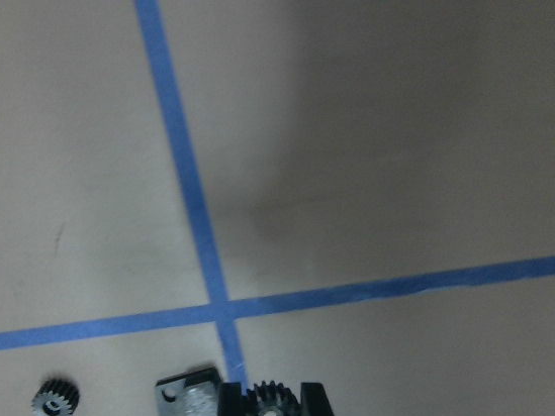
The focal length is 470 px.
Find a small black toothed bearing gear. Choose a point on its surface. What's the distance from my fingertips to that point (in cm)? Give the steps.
Where the fingertips would meet: pixel (270, 411), depth ≈ 16.0 cm
Small black toothed bearing gear: pixel (55, 403), depth ≈ 23.4 cm
Ahead = object depth − fingertip depth = 23.4 − 16.0 = 7.4 cm
Right of the fingertips ≈ -10.3 cm
Down from the fingertips ≈ 2.3 cm
Straight-line distance = √(ahead² + right² + down²) = √(7.4² + (-10.3)² + 2.3²) = 12.9 cm
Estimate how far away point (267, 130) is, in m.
0.20
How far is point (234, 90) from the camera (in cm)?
19.0
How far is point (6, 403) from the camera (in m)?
0.24
